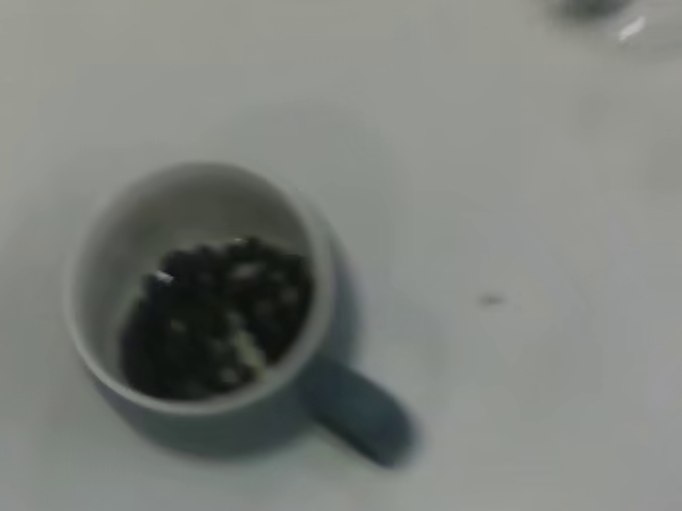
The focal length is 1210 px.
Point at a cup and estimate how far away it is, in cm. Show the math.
Location: (201, 203)
Edges: (226, 436), (265, 179)
Apparent size = √((265 − 226)² + (436 − 179)²) = 260 px
Real size ≈ 9.1 cm
Distance = focal length × real size / apparent size = 1210 × 9.1 / 260 = 42.4 cm
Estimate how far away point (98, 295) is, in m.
0.438
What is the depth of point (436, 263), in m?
0.448
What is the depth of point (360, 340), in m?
0.446
